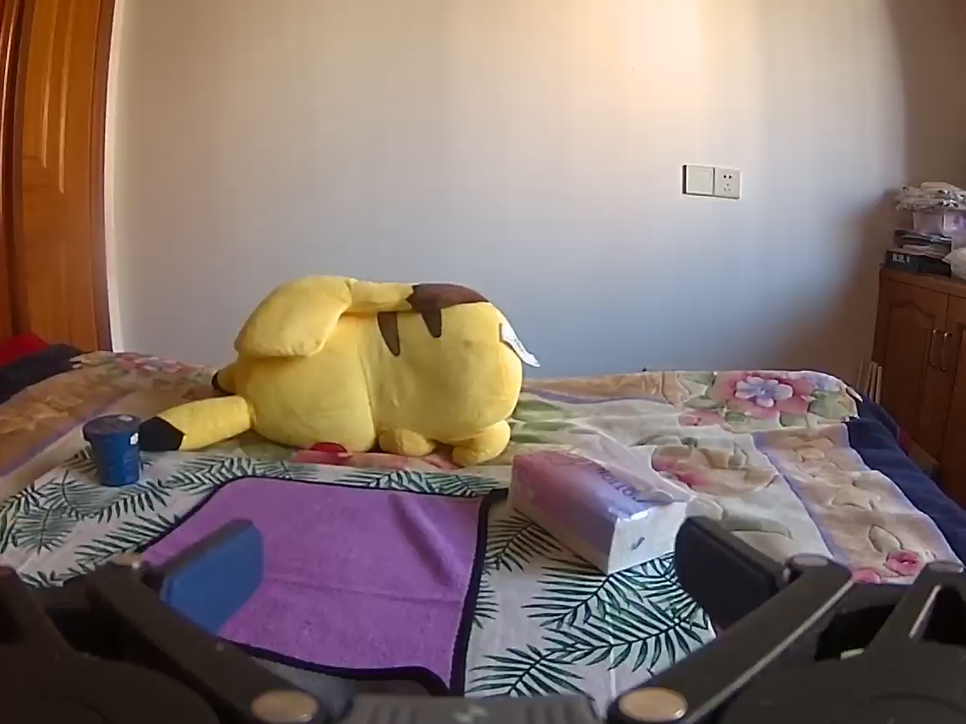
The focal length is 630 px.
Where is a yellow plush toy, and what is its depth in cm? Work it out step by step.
Location: (358, 366)
Opposite edges: (335, 443), (343, 278)
Span in the image = sqrt((343 - 335)^2 + (443 - 278)^2) = 165 px
Physical span: about 21.2 cm
Distance = focal length * physical span / span in the image = 630 * 21.2 / 165 = 80.9 cm
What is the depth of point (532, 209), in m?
1.698
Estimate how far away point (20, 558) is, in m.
0.429
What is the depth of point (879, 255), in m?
1.584
